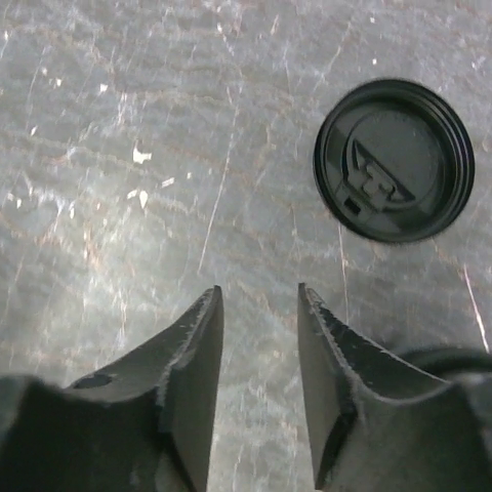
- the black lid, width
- Roughly 9.2 cm.
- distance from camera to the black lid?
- 25.7 cm or so.
